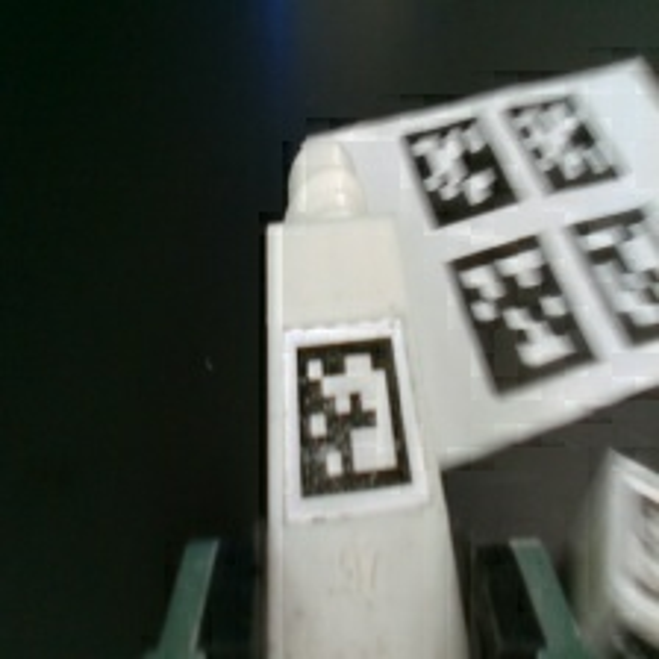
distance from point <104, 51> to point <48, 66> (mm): 32
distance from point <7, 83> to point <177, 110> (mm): 104
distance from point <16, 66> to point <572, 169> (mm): 323
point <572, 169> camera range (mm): 249
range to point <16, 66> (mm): 280
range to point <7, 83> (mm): 271
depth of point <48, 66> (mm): 281
